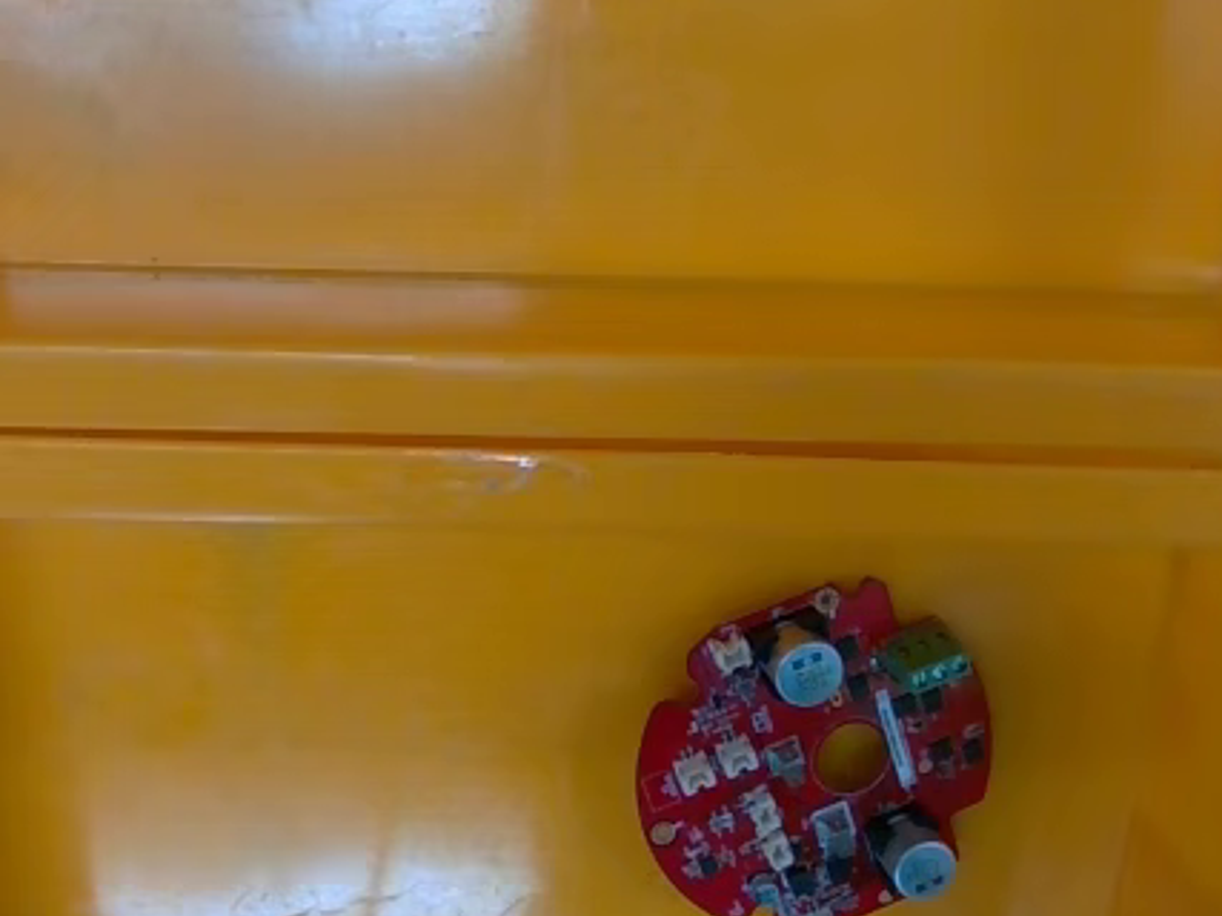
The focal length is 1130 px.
**Question:** Can you estimate how wide the circuit board actually is?
**Answer:** 91 mm.

